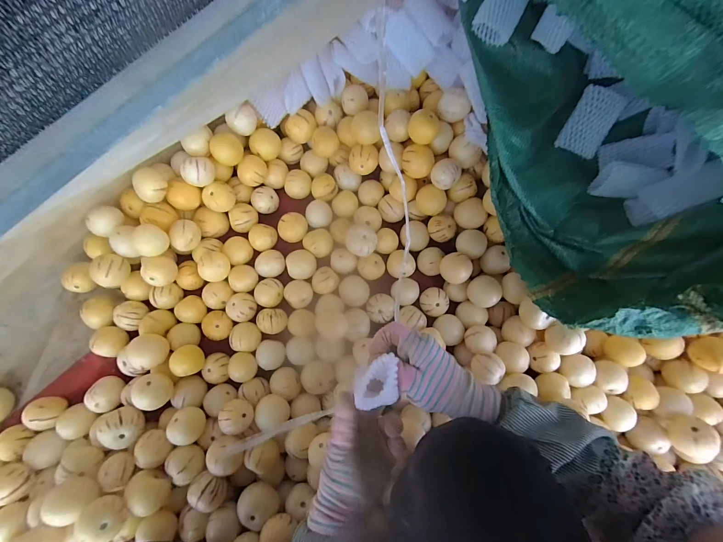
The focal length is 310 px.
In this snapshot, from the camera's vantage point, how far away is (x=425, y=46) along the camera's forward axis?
483 mm

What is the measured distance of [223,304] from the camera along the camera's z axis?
52.7 centimetres

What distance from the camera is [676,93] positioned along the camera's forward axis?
205 millimetres

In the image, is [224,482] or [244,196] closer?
[224,482]

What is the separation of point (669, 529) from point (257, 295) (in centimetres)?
53.0

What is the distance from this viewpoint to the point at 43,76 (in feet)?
0.824

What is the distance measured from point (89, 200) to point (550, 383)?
0.741m

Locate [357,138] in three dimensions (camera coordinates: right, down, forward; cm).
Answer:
(-0.6, -21.5, 50.9)

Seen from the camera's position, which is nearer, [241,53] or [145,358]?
[241,53]

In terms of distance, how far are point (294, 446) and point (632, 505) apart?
37.7cm

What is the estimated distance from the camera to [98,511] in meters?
0.388

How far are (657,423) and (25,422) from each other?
96.1 centimetres

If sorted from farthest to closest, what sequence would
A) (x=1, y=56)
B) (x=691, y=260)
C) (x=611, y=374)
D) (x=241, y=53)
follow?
(x=611, y=374) > (x=691, y=260) > (x=241, y=53) > (x=1, y=56)

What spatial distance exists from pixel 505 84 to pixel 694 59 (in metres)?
0.245

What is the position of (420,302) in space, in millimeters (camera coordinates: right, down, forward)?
(101, 53, 541)

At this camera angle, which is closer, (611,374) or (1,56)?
(1,56)

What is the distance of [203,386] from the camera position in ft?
1.630

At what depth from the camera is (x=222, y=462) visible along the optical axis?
1.413 ft

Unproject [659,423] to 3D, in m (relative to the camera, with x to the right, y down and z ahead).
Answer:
(0.460, 0.236, 0.484)

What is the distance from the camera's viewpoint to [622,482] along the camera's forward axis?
0.270 m

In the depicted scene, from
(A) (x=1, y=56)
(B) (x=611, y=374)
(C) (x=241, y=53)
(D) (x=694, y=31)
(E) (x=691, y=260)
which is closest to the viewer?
(D) (x=694, y=31)

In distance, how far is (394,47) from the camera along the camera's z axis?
489 millimetres

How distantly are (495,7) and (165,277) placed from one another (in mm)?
600
